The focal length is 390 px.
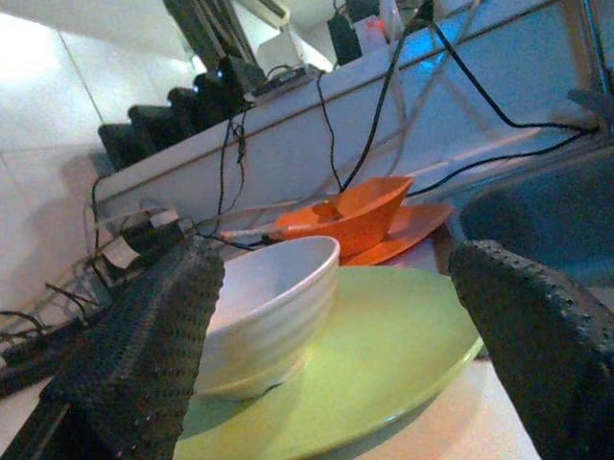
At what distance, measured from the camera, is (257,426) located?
215 millimetres

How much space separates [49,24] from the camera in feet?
2.921

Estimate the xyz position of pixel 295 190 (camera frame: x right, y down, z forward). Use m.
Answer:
(-0.024, -0.075, 0.710)

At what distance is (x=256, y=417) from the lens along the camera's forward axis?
224 millimetres

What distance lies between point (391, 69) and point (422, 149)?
147 mm

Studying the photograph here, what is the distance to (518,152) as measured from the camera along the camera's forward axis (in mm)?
604

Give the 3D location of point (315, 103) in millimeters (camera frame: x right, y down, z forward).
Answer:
(12, -213, 649)

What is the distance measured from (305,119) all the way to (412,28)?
216 mm

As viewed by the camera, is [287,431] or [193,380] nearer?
[193,380]

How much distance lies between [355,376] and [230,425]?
7.7 cm

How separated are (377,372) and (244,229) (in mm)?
565

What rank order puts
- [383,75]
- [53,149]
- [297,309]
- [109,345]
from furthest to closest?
[53,149] > [383,75] > [297,309] > [109,345]

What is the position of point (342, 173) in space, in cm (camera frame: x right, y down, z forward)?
(5.9, -10.0, 68.0)

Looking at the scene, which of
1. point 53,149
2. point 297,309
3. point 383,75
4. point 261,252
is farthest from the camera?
point 53,149

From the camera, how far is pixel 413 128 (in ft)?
2.098

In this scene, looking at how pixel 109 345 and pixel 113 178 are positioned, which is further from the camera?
pixel 113 178

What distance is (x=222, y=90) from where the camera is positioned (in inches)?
29.81

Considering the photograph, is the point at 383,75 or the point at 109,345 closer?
the point at 109,345

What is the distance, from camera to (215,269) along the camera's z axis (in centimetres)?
10.0

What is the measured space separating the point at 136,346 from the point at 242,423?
0.609 feet

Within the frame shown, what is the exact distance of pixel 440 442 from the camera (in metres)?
0.173

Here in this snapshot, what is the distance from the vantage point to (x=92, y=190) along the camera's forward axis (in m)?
0.797

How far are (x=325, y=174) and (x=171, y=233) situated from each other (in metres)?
0.296
